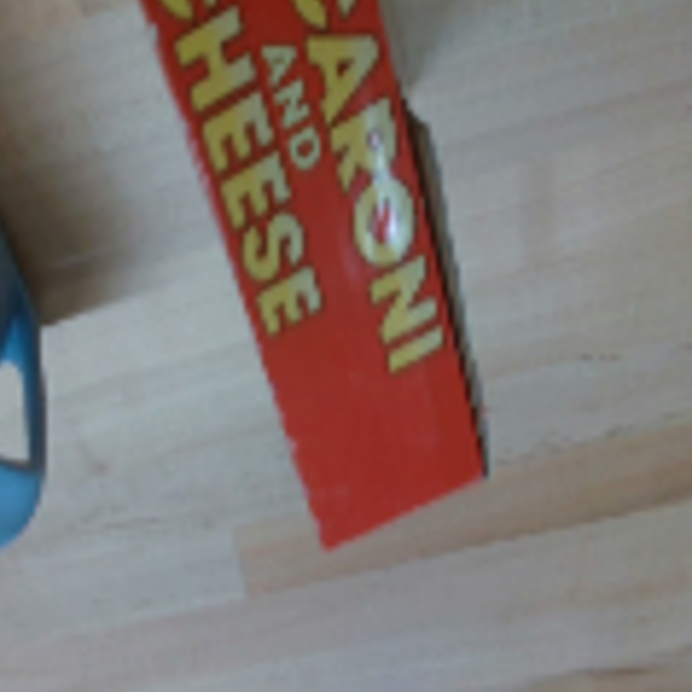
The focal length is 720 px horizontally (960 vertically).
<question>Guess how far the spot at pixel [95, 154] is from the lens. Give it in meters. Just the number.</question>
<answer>0.283</answer>
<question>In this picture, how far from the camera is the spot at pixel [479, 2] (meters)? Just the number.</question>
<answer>0.262</answer>
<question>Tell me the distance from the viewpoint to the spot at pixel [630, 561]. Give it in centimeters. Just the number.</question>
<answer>36.7</answer>
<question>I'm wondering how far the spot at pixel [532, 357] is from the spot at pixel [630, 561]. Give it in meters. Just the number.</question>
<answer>0.108</answer>
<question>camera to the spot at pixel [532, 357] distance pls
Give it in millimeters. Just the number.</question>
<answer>321</answer>
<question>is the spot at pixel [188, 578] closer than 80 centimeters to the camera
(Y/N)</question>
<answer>Y</answer>
